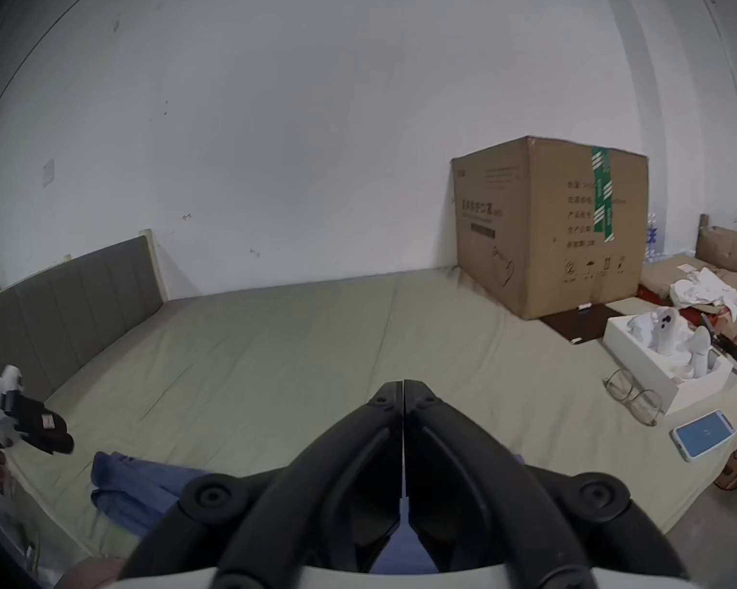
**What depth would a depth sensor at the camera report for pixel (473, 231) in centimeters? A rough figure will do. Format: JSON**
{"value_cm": 98}

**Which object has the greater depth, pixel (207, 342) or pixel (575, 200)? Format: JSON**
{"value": "pixel (207, 342)"}

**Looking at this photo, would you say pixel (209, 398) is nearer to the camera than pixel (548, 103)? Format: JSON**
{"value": true}

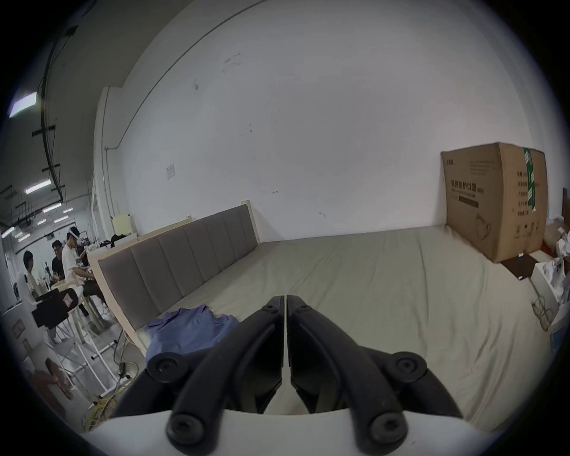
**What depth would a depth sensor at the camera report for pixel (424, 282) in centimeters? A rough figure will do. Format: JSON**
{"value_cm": 45}

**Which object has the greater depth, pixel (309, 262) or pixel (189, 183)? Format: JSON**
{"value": "pixel (189, 183)"}

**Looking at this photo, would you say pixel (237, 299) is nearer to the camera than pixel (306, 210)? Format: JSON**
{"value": true}

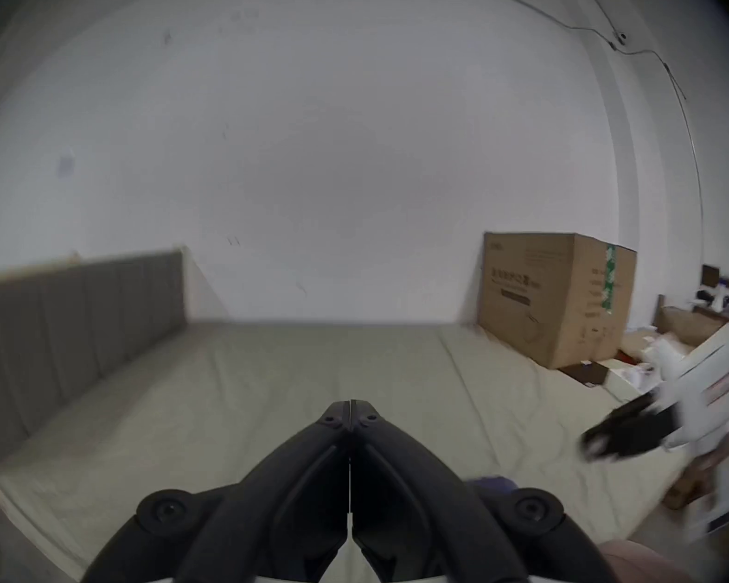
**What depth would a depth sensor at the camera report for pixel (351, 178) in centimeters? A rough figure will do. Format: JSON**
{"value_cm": 116}

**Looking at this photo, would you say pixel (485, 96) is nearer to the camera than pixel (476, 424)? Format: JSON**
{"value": false}

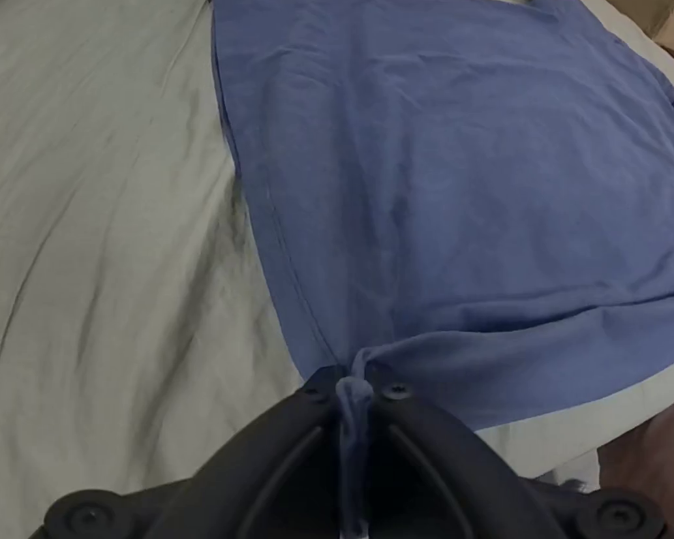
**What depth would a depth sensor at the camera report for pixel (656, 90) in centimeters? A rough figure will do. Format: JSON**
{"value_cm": 34}

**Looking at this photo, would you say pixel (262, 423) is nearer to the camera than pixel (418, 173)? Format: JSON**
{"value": true}

